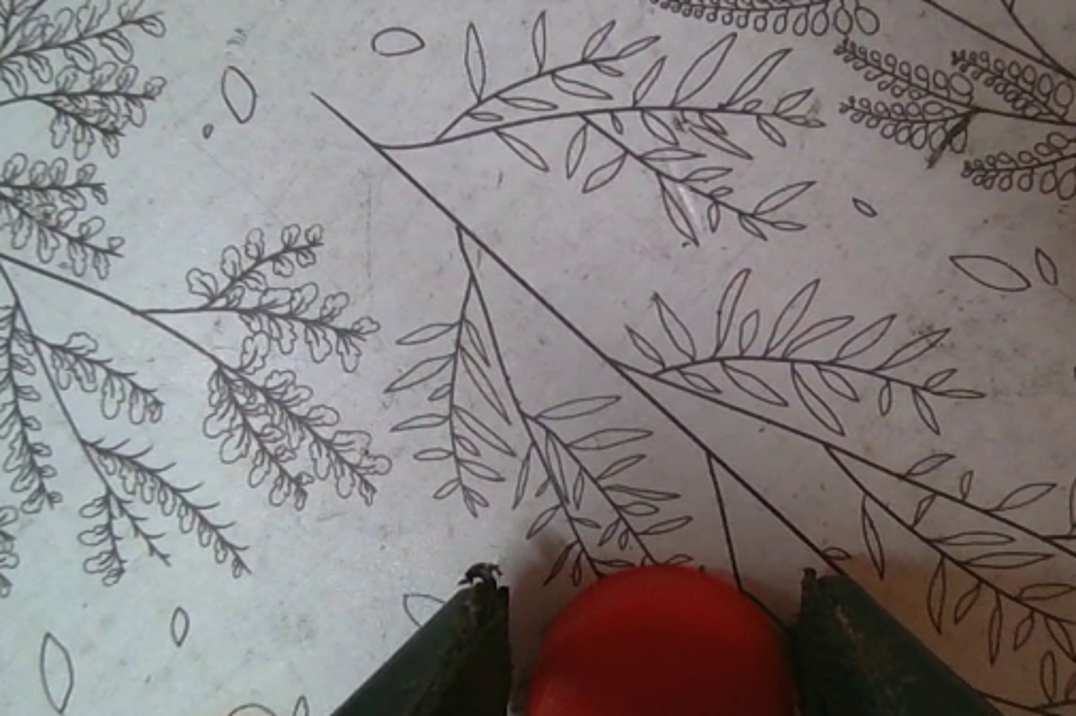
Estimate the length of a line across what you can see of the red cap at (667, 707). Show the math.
Actual size ≈ 2.9 cm
Opposite edges: (527, 707), (791, 707)
Size in the image = 791 - 527 = 264 px
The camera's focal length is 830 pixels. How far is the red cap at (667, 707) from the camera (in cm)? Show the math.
Depth = focal length · actual size / size in the image = 830 · 2.9 / 264 = 9.1 cm
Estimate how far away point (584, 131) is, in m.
0.098
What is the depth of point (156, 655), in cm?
10.3
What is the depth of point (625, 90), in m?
0.098
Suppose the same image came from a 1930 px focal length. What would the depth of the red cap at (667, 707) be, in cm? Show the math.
Depth = focal length · actual size / size in the image = 1930 · 2.9 / 264 = 21.2 cm
